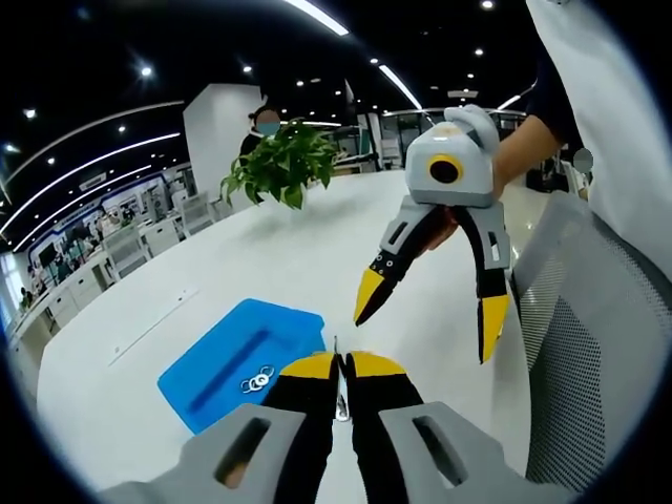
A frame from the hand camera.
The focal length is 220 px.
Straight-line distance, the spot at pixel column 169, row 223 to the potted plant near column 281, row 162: 234.0 centimetres.
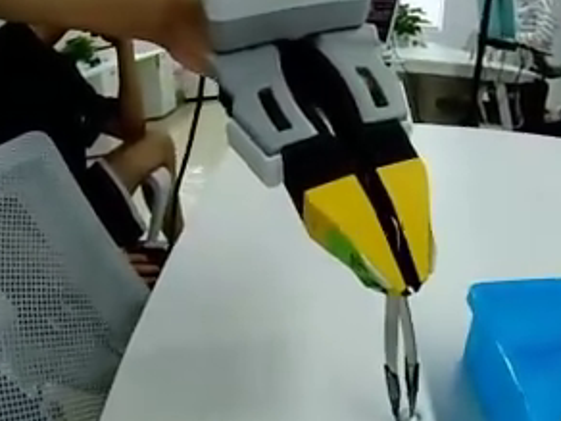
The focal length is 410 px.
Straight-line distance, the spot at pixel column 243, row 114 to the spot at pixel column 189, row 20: 9.2 centimetres.
